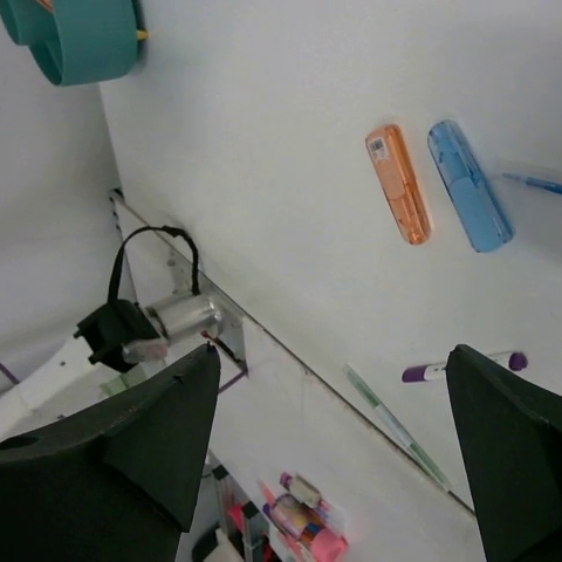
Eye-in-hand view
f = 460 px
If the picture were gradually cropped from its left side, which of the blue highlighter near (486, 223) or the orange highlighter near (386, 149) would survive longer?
The blue highlighter
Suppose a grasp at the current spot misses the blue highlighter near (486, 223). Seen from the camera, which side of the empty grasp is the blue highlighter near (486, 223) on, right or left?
Right
